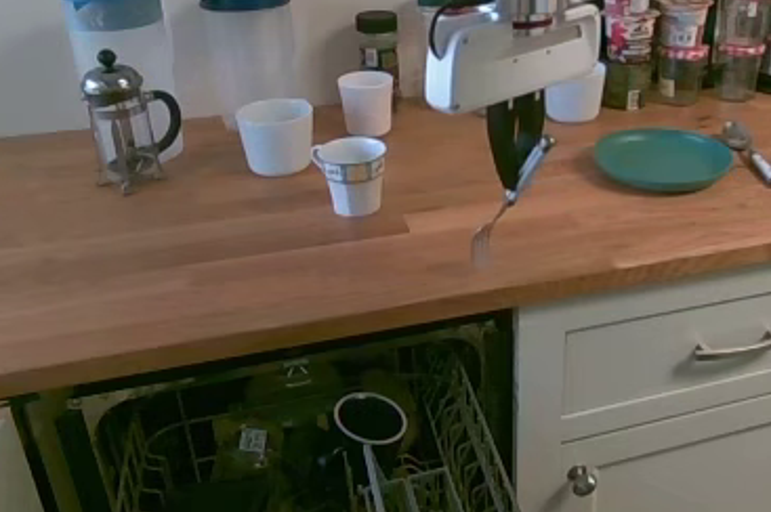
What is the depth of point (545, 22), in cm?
75.1
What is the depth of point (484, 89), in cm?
74.3
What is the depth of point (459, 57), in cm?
71.1
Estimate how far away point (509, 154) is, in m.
0.807
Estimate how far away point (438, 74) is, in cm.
72.1
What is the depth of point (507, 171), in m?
0.822
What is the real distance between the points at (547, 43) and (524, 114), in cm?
7.3
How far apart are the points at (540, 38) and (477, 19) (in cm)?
8.1
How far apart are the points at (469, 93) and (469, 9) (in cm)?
7.2
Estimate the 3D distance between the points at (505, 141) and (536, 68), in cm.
7.6
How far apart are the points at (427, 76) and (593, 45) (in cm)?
18.7
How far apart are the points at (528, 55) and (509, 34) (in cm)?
3.4
